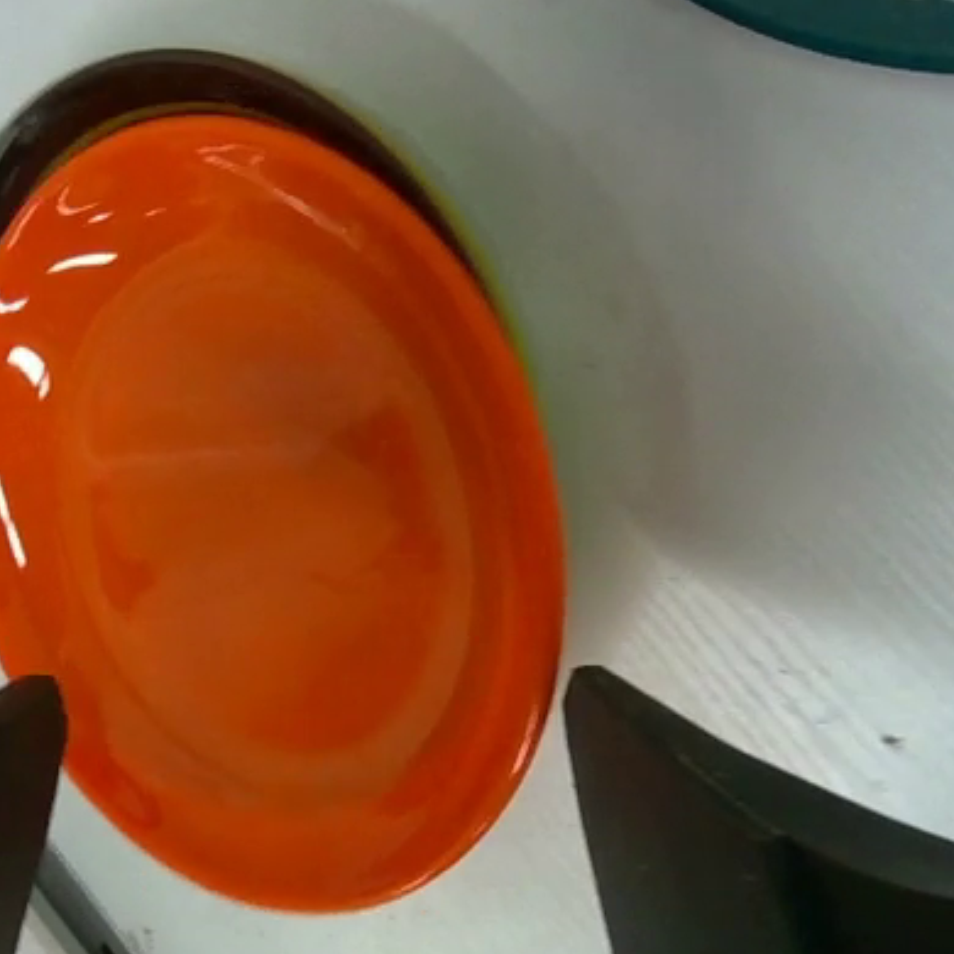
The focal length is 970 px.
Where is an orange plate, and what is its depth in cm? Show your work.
Location: (253, 461)
Edge pixels: (147, 121), (370, 904)
Size in the image = sqrt((370 - 147)^2 + (904 - 121)^2) = 814 px
Physical size ≈ 15.3 cm
Depth = focal length * physical size / size in the image = 970 * 15.3 / 814 = 18.2 cm
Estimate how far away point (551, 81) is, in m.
0.15
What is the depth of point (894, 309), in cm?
14.1
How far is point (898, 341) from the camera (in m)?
0.14
